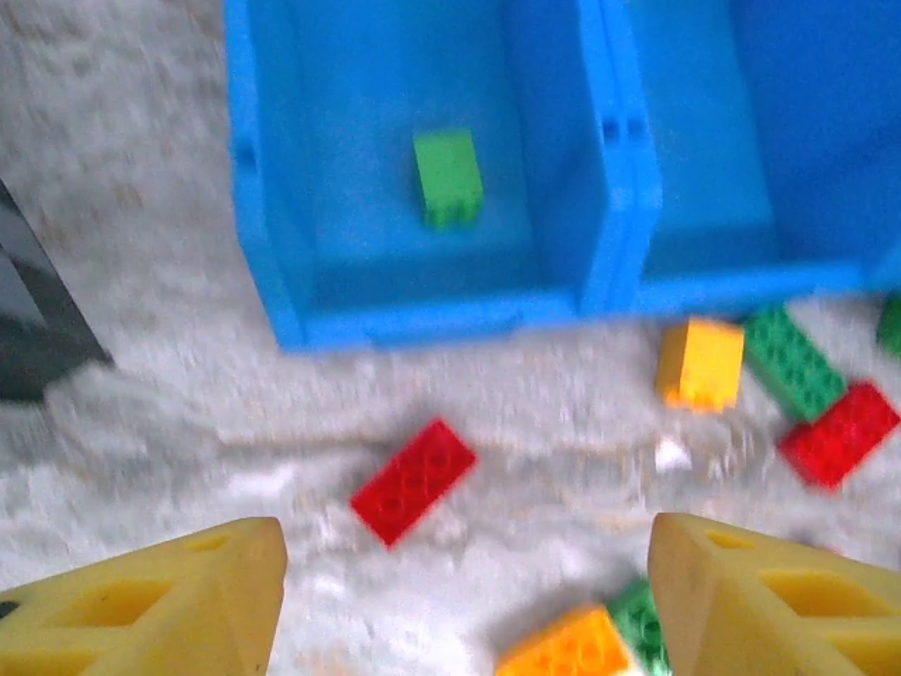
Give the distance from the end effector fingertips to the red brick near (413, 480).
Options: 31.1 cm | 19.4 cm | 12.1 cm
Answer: 19.4 cm
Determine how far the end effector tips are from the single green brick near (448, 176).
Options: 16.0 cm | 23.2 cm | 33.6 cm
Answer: 23.2 cm
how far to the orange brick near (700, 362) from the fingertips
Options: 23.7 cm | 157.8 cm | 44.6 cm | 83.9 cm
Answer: 23.7 cm
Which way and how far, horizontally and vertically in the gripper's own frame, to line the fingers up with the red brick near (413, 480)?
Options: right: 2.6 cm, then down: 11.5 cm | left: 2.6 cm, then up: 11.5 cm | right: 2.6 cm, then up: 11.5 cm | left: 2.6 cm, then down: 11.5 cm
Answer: left: 2.6 cm, then down: 11.5 cm
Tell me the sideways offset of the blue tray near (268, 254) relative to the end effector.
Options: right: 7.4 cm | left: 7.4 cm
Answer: left: 7.4 cm
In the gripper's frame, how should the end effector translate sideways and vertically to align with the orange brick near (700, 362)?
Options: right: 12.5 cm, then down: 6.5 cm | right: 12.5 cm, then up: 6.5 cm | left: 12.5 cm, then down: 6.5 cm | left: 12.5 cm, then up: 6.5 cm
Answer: right: 12.5 cm, then down: 6.5 cm
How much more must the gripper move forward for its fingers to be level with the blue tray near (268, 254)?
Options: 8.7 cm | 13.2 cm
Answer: 13.2 cm
